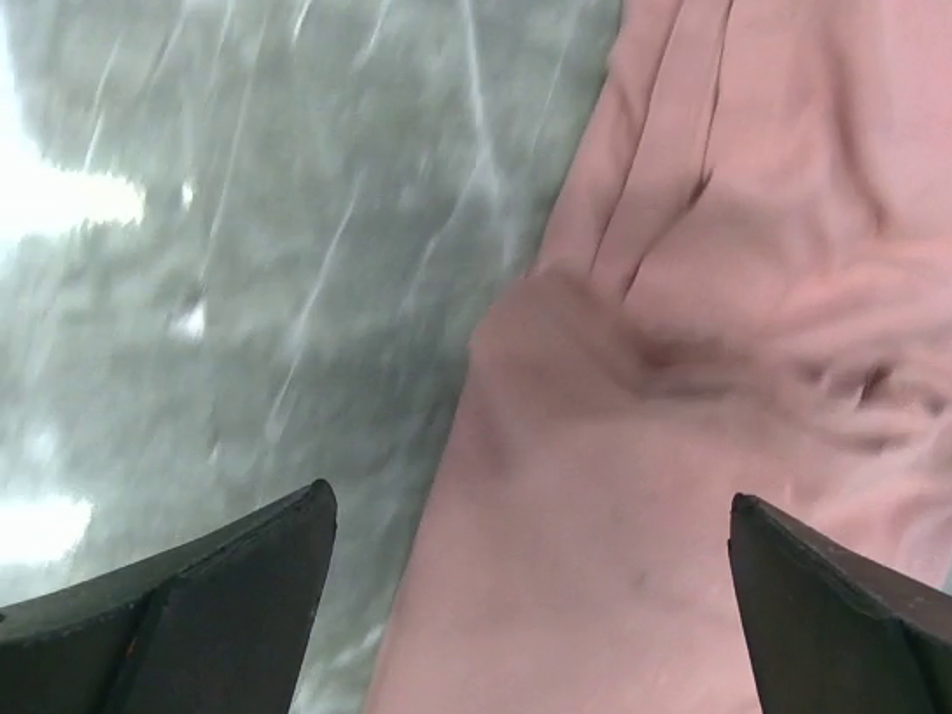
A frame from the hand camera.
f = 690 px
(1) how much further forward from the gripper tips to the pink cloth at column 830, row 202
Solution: Around 0.125 meters forward.
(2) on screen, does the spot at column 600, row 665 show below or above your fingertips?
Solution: In the 2D image, the spot at column 600, row 665 is below the fingertips.
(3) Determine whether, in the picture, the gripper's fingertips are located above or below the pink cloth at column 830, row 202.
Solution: The gripper's fingertips appear below the pink cloth at column 830, row 202 in the picture.
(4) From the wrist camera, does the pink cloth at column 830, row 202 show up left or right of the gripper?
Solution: The pink cloth at column 830, row 202? right.
